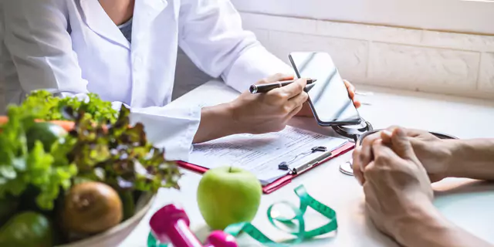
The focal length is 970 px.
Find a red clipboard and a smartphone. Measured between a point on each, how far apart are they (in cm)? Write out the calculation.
Red clipboard: pixel (282, 179), depth: about 139.7 cm
Smartphone: pixel (325, 89), depth: about 162.3 cm
Offset across the image: about 16.0 cm
Depth offset = 162.3 - 139.7 = 22.6 cm
Straight-line distance = sqrt(offset across the image^2 + depth offset^2) = sqrt(16.0^2 + 22.6^2) = 27.7 cm
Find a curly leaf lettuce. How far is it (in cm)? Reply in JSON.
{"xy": [58, 104], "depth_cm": 116.4}
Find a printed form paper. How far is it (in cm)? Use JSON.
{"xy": [262, 152], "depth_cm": 148.9}
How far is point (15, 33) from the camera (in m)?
1.588
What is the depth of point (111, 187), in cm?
105.0
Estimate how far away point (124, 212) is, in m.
1.065
